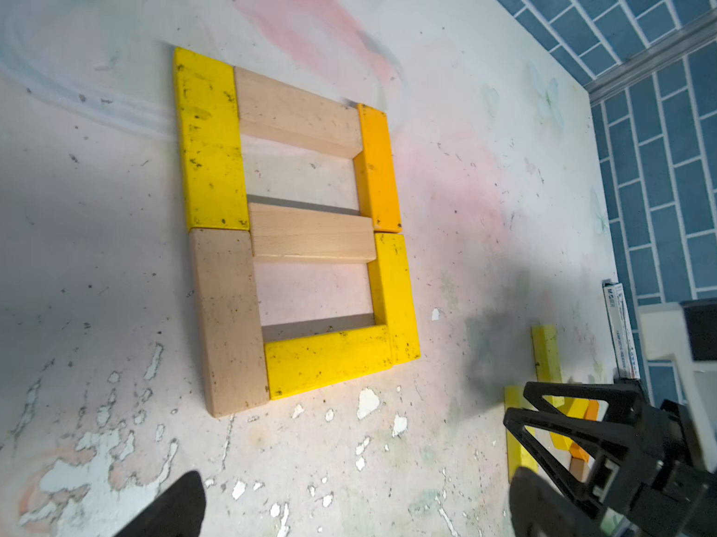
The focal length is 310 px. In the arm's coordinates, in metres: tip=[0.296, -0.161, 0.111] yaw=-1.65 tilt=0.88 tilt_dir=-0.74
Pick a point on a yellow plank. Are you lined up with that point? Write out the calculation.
Yellow plank: pixel (205, 77)
Going straight down, the gripper lands at: (250, 422)
Error right in the picture ≈ -0.040 m
Error up in the picture ≈ 0.172 m
Picture right, in the arm's axes = (cos(yaw), sin(yaw)) = (cos(-1.65), sin(-1.65)) = (-0.079, -0.997)
Picture up, in the arm's axes = (-sin(yaw), cos(yaw)) = (0.997, -0.079)
Move = error right × picture right + error up × picture up = -0.040 × (-0.079, -0.997) + 0.172 × (0.997, -0.079) = (0.175, 0.026) m
Goal = tip + move = (0.296, -0.161) + (0.175, 0.026) = (0.471, -0.135) m
Distance to move = √(0.175² + 0.026²) = 0.177 m
Lined up (within 0.02 m)? 0.177 ≥ 0.02, so no
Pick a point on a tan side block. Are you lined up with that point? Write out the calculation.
Tan side block: pixel (235, 374)
Going straight down, the gripper lands at: (250, 422)
Error right in the picture ≈ -0.013 m
Error up in the picture ≈ 0.025 m
Picture right, in the arm's axes = (cos(yaw), sin(yaw)) = (cos(-1.65), sin(-1.65)) = (-0.079, -0.997)
Picture up, in the arm's axes = (-sin(yaw), cos(yaw)) = (0.997, -0.079)
Move = error right × picture right + error up × picture up = -0.013 × (-0.079, -0.997) + 0.025 × (0.997, -0.079) = (0.026, 0.011) m
Goal = tip + move = (0.296, -0.161) + (0.026, 0.011) = (0.322, -0.150) m
Distance to move = √(0.026² + 0.011²) = 0.028 m
Lined up (within 0.02 m)? 0.028 ≥ 0.02, so no
